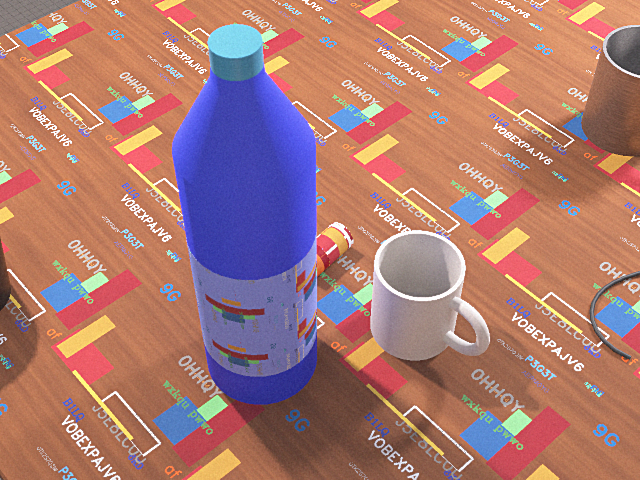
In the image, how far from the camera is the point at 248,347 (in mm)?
658

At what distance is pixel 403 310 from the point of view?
697 millimetres

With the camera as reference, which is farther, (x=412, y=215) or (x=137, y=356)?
(x=412, y=215)

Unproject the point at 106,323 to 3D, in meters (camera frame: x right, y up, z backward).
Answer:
(-0.176, -0.069, -0.767)

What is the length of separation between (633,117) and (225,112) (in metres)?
0.481

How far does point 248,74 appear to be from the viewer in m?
0.511

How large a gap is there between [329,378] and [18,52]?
0.527m

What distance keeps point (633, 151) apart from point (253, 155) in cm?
49.3

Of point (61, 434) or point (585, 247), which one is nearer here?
point (61, 434)

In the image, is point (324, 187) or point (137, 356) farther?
point (324, 187)

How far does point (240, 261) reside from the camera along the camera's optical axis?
0.585 m

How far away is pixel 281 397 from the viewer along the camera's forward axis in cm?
71.5

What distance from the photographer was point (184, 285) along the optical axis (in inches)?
31.21

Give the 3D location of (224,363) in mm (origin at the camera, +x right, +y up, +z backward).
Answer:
(-70, -91, -686)

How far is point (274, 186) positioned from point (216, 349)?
18.3 cm

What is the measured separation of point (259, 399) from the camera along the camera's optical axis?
71.1cm

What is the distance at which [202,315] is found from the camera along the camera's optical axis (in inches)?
26.17

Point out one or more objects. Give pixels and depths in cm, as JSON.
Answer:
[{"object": "bottle", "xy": [250, 223], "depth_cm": 55.8}]
